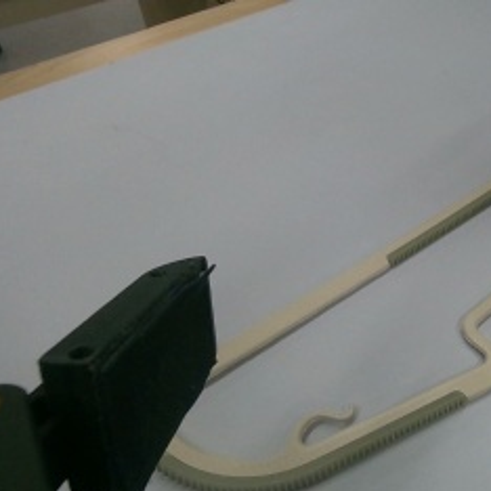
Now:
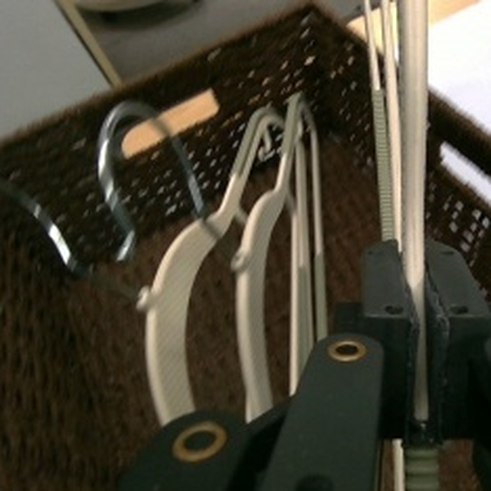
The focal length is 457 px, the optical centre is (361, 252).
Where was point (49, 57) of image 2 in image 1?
out of view
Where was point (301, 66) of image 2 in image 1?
out of view
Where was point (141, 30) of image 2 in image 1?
out of view
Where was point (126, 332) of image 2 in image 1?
out of view
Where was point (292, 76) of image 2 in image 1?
out of view
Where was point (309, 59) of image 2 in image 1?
out of view
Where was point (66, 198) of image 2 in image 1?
out of view
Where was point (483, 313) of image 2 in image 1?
on the gripper
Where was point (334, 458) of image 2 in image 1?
on the gripper
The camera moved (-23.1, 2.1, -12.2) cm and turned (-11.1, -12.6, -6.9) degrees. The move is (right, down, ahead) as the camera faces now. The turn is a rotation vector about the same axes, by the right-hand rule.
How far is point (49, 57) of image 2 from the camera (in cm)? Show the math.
In image 1: out of view, so can't triangulate
Depth ≈ 116.2 cm
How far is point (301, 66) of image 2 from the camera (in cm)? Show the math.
In image 1: out of view, so can't triangulate
Depth ≈ 34.6 cm
